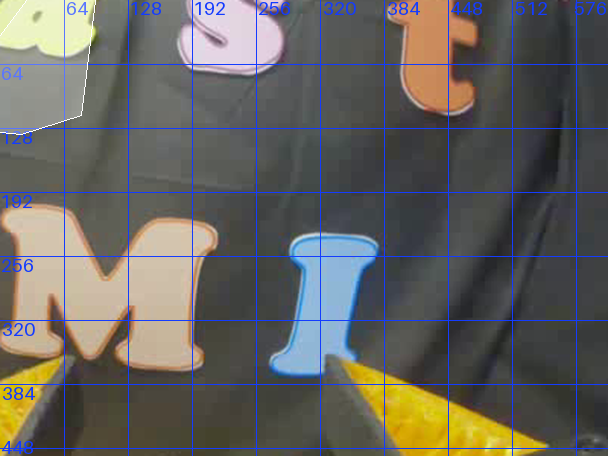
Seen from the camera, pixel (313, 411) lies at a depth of 0.890 m.
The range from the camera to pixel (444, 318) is 0.908 m.
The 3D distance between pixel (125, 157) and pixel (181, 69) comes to 0.202 m.
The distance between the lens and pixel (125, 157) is 0.769 m.
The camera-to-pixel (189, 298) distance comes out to 0.810 m.
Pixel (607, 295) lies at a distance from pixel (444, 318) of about 0.323 m.
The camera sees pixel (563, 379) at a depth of 0.794 m.
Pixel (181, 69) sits 0.782 m from the camera.
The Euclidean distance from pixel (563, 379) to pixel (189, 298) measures 0.721 m.
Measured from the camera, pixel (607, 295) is 0.765 m away.
